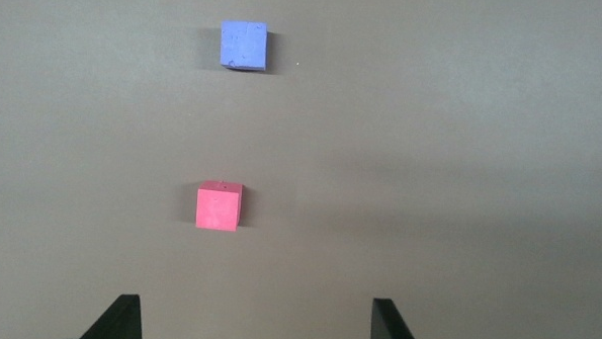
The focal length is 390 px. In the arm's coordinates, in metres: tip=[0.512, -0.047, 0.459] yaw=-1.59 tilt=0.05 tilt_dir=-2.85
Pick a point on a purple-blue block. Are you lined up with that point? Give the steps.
Purple-blue block: pixel (243, 49)
Where the gripper would land: (270, 170)
Offset right in the picture ~ -0.032 m
Offset up in the picture ~ 0.178 m
Picture right, in the arm's axes = (cos(yaw), sin(yaw)) = (cos(-1.59), sin(-1.59)) = (-0.019, -1.000)
Picture up, in the arm's axes = (-sin(yaw), cos(yaw)) = (1.000, -0.019)
Move = offset right * picture right + offset up * picture up = -0.032 * (-0.019, -1.000) + 0.178 * (1.000, -0.019) = (0.179, 0.029) m
New position = tip + move = (0.512, -0.047) + (0.179, 0.029) = (0.691, -0.018) m
Distance to move = sqrt(0.179**2 + 0.029**2) = 0.181 m
Lined up (within 0.02 m)? 0.181 >= 0.02, so no
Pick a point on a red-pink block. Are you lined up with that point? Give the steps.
Red-pink block: pixel (219, 197)
Where the gripper would land: (270, 170)
Offset right in the picture ~ -0.075 m
Offset up in the picture ~ -0.030 m
Picture right, in the arm's axes = (cos(yaw), sin(yaw)) = (cos(-1.59), sin(-1.59)) = (-0.019, -1.000)
Picture up, in the arm's axes = (-sin(yaw), cos(yaw)) = (1.000, -0.019)
Move = offset right * picture right + offset up * picture up = -0.075 * (-0.019, -1.000) + (-0.030) * (1.000, -0.019) = (-0.029, 0.076) m
New position = tip + move = (0.512, -0.047) + (-0.029, 0.076) = (0.483, 0.029) m
Distance to move = sqrt((-0.029)**2 + 0.076**2) = 0.081 m
Lined up (within 0.02 m)? 0.081 >= 0.02, so no
